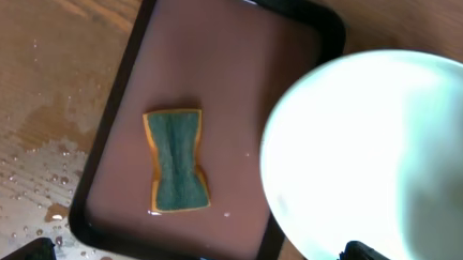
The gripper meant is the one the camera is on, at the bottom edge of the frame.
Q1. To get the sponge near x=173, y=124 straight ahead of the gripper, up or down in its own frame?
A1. Down.

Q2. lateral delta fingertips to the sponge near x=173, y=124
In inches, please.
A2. 0.9in left.

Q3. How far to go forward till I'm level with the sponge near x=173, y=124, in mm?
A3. 213mm.

